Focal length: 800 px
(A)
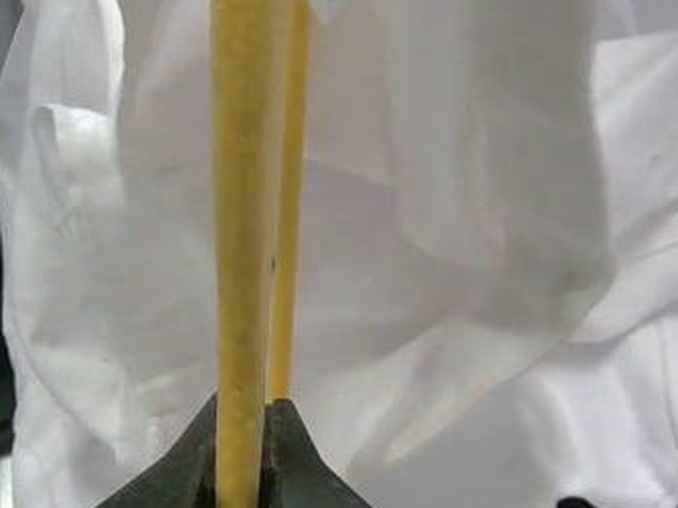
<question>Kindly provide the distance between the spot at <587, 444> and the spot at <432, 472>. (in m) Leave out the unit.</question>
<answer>0.049</answer>
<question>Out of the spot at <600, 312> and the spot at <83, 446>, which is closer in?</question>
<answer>spot at <600, 312></answer>
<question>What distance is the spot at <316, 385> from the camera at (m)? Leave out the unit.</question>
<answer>0.231</answer>
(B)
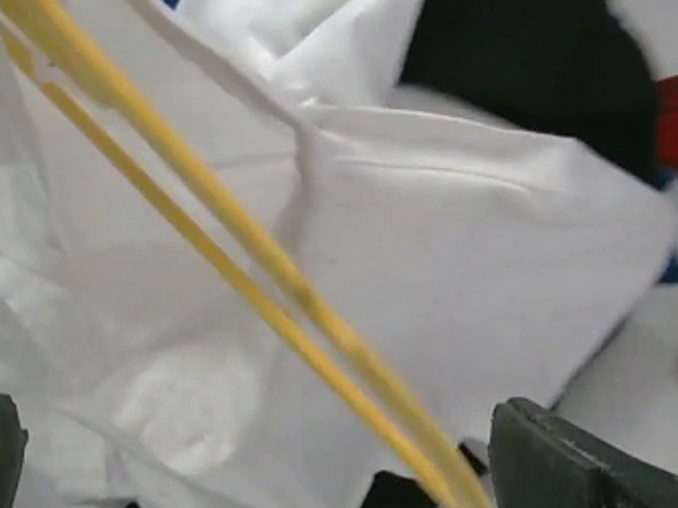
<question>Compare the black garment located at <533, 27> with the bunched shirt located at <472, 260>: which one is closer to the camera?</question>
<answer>bunched shirt</answer>
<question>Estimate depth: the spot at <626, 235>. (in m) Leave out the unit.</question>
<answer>0.384</answer>
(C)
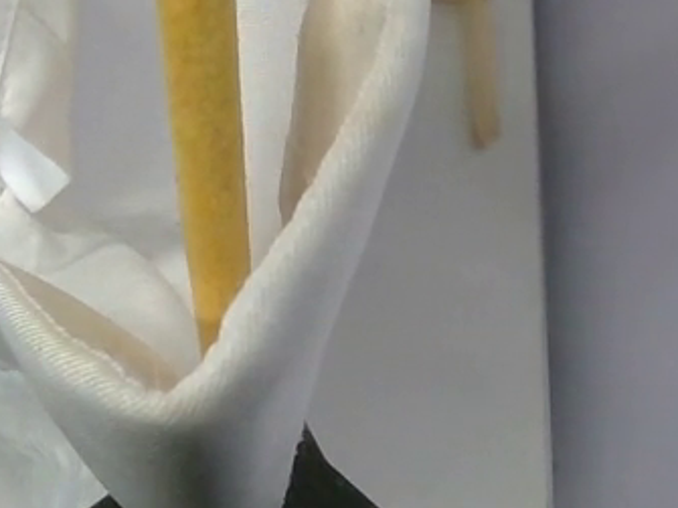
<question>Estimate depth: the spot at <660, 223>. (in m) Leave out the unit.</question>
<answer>0.573</answer>
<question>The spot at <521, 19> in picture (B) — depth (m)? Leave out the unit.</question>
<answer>0.428</answer>
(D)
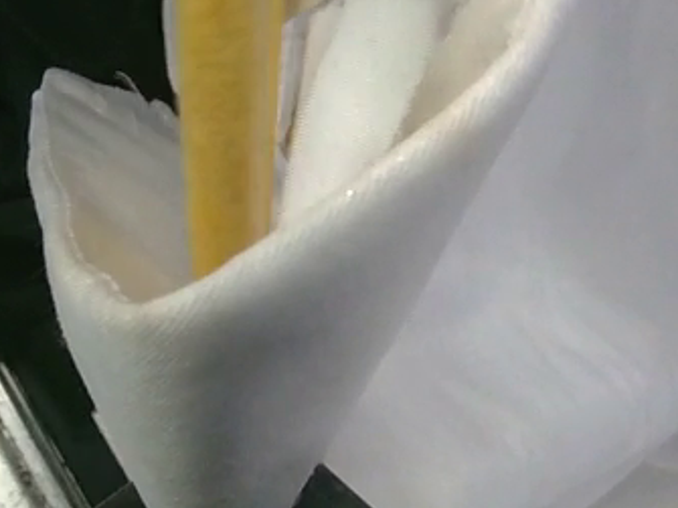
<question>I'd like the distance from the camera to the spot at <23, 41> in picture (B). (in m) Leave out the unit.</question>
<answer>0.217</answer>
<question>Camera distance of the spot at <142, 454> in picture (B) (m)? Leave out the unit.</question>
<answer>0.335</answer>
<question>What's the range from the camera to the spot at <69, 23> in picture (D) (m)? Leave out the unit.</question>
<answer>0.464</answer>
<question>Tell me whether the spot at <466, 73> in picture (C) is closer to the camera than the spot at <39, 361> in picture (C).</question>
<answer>no</answer>
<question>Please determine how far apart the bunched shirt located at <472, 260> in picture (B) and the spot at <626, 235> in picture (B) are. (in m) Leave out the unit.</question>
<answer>0.089</answer>
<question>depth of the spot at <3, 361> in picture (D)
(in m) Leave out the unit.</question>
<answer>0.456</answer>
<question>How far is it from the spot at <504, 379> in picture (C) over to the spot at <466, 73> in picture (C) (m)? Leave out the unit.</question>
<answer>0.254</answer>
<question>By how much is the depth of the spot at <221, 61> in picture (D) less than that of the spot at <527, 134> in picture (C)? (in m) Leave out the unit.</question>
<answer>0.576</answer>
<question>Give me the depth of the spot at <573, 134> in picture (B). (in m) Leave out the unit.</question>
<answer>0.449</answer>
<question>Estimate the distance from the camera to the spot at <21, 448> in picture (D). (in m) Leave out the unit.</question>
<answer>0.444</answer>
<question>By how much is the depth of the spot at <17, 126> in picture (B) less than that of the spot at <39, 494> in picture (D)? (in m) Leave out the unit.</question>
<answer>0.221</answer>
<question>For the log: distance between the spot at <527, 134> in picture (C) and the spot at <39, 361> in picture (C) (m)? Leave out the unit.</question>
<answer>0.637</answer>
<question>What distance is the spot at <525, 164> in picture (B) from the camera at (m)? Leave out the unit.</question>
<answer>0.340</answer>
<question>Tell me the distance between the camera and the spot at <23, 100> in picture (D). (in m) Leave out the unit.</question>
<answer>0.470</answer>
